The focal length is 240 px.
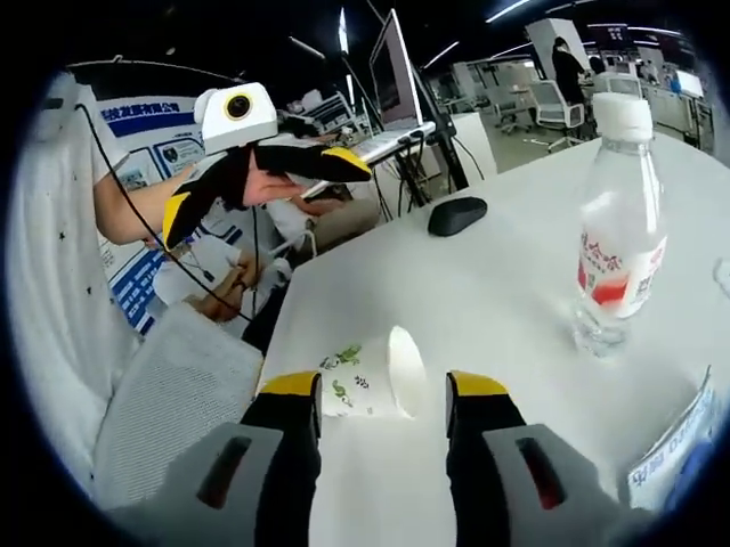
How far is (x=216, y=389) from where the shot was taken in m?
0.222

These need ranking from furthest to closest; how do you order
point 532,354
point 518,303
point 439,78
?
point 439,78, point 518,303, point 532,354

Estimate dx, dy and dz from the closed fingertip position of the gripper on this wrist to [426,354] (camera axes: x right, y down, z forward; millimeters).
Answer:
(32, 27, 79)

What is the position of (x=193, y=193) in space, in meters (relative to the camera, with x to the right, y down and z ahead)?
(-0.130, -0.051, 0.126)

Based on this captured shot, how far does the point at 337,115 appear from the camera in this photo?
400.8 cm

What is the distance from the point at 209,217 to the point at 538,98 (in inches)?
145.02

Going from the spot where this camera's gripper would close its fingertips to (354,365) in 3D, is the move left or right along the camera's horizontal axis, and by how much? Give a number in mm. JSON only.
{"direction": "left", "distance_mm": 29}

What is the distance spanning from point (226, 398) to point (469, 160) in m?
1.954

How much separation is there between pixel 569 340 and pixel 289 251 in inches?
53.03

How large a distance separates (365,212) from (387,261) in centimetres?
105.7

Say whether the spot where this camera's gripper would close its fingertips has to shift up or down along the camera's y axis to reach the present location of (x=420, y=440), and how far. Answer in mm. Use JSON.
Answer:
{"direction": "down", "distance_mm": 77}

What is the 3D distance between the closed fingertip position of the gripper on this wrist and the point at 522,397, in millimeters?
103

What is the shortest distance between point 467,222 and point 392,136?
215mm

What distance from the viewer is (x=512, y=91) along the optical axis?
116.11 inches

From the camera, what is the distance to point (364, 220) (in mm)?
1367

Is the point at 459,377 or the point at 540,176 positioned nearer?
the point at 459,377

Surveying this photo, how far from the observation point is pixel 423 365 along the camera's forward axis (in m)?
0.200

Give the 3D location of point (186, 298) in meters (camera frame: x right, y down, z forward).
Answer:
(-0.748, 0.128, 0.707)

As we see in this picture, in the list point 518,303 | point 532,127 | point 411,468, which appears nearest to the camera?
point 411,468

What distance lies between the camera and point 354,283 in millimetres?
357

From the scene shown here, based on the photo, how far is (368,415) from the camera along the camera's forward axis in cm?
14.7

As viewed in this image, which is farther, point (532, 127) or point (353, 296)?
point (532, 127)

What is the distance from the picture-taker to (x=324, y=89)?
3655 mm

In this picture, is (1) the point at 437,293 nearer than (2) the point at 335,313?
Yes

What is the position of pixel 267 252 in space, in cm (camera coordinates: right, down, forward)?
(-60.2, -6.9, 120.3)

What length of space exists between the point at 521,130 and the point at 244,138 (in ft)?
15.074

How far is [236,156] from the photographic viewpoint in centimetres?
19.4
